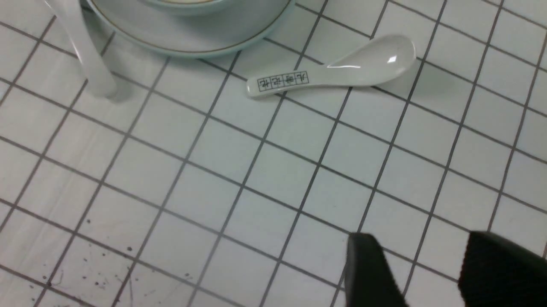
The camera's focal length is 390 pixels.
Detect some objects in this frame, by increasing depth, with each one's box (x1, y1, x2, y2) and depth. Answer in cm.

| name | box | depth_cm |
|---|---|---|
| white ceramic spoon | [44, 0, 117, 97] | 30.1 |
| white ceramic spoon | [247, 35, 416, 97] | 30.9 |
| light green plate | [87, 0, 295, 58] | 31.0 |

